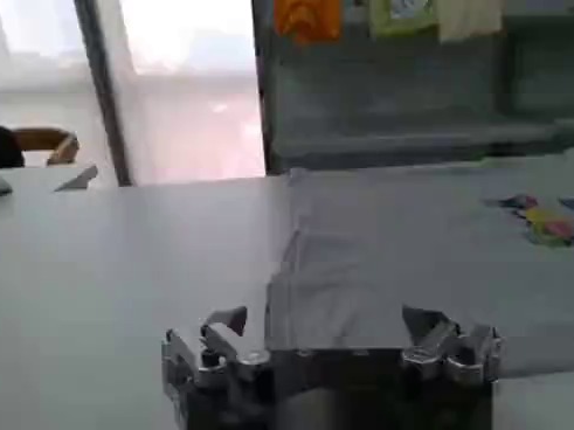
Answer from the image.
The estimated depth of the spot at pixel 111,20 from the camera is 161 cm.
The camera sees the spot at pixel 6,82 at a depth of 170 cm.
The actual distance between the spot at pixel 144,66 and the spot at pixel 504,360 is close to 176 cm.
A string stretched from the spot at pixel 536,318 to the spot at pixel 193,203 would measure 44 cm.
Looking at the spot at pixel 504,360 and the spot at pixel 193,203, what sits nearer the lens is the spot at pixel 504,360.
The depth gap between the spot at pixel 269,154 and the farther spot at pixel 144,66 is 57 cm.
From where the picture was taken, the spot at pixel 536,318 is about 28 cm away.
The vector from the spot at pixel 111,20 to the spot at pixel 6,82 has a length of 55 cm.
